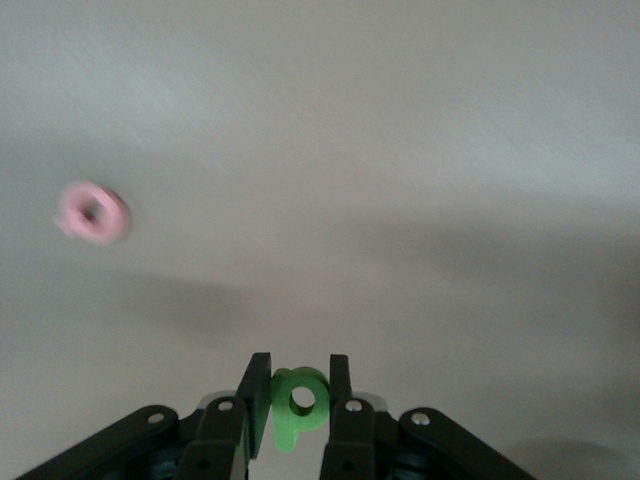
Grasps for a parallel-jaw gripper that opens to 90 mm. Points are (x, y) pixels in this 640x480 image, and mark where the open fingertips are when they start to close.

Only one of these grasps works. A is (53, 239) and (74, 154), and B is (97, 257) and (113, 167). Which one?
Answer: B

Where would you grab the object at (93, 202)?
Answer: [[81, 251], [111, 170]]

